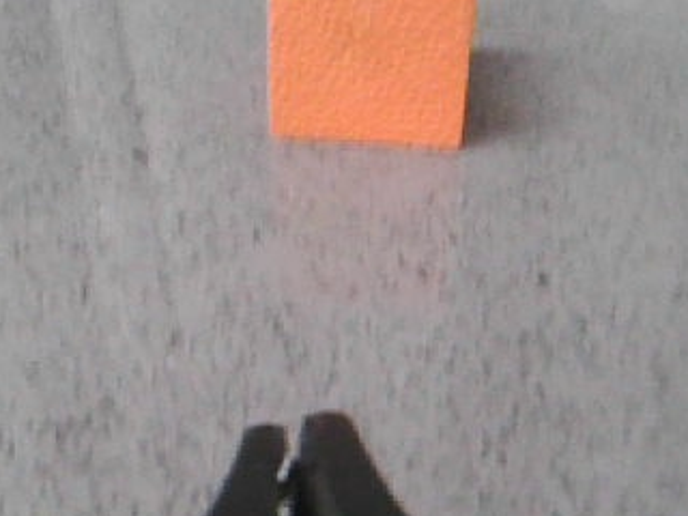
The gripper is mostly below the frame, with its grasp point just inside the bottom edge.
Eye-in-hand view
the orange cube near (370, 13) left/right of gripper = right
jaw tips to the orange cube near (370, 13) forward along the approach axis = 20.8 cm
